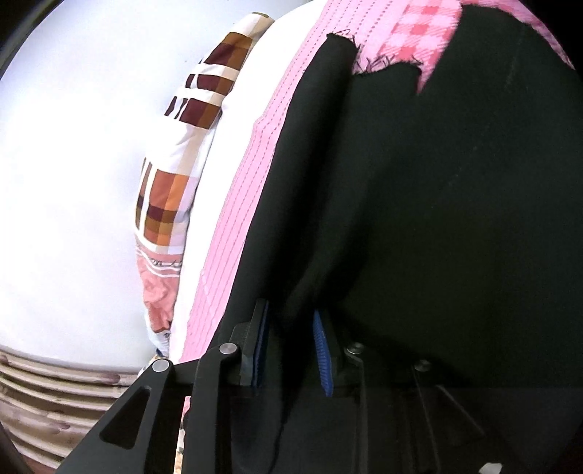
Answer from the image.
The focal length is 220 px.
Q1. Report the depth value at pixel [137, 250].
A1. It's 51.5 centimetres away.

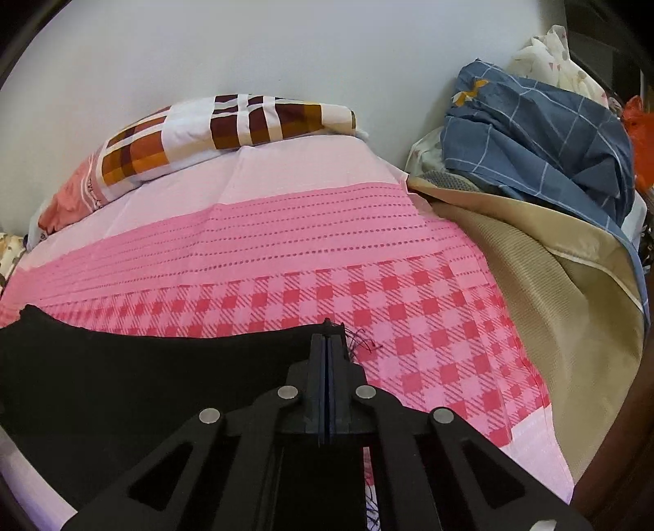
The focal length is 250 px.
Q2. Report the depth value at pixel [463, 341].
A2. It's 15.3 centimetres away.

